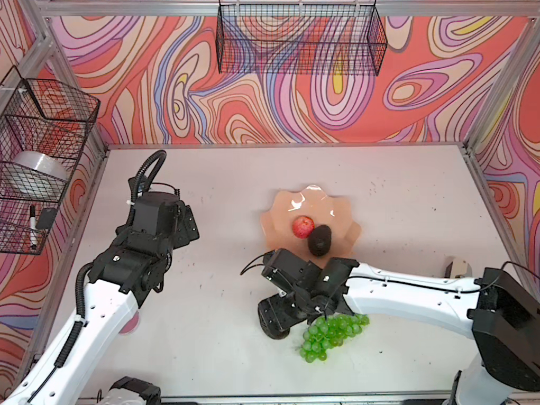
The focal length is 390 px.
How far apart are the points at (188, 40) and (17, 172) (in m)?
0.526
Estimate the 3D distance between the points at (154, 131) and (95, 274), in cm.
77.9
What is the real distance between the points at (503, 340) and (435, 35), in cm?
83.0
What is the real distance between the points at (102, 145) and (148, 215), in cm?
77.5
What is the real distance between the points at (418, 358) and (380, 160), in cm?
60.1
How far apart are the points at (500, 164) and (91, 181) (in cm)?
123.1
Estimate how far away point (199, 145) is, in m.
1.275
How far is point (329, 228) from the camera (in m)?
1.008
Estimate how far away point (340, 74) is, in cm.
110.3
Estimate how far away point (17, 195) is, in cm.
75.9
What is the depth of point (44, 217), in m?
0.748
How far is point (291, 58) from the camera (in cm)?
105.6
